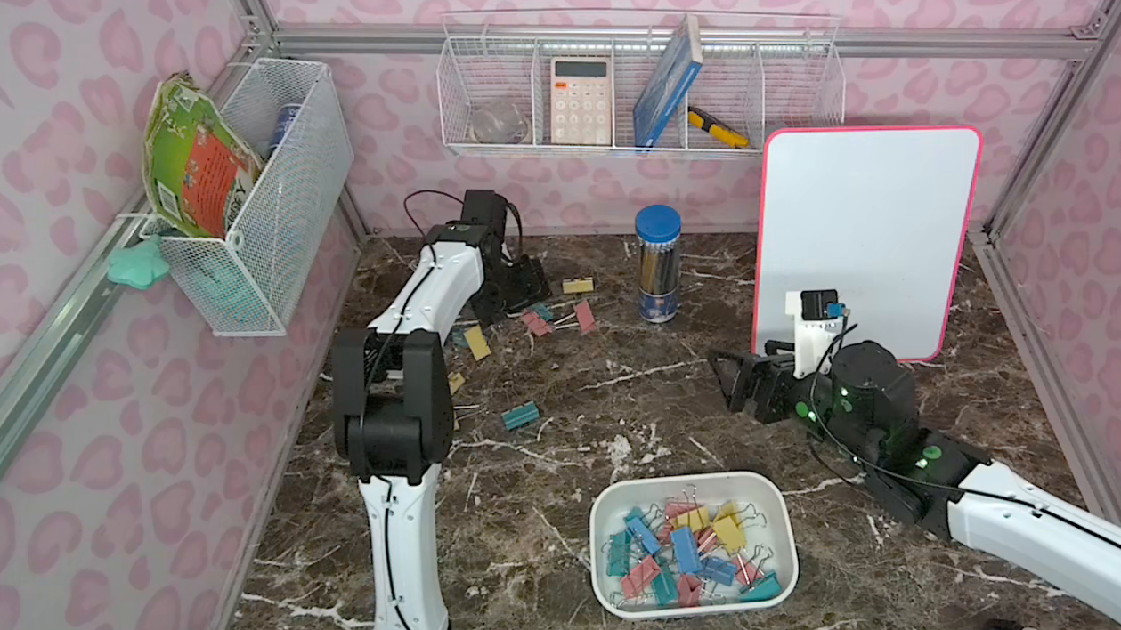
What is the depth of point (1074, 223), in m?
1.07
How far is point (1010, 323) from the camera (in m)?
1.11
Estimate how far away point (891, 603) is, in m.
0.82
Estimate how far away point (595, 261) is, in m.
1.20
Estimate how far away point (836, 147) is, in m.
0.84
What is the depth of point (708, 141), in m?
1.00
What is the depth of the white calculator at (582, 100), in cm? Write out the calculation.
Edges: (582, 54), (582, 147)
True span ≈ 13.1 cm
Span in the image = 147 − 54 = 93 px
Focal length ≈ 670 px
Depth = focal length × true span / span in the image = 670 × 13.1 / 93 = 94.4 cm
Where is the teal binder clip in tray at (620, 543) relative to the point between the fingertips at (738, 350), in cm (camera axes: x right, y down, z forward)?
-14.2, 25.4, 6.8
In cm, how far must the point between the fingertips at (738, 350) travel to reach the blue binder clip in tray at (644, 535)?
27.5
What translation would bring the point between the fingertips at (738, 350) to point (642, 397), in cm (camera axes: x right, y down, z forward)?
-11.4, 9.3, 22.6
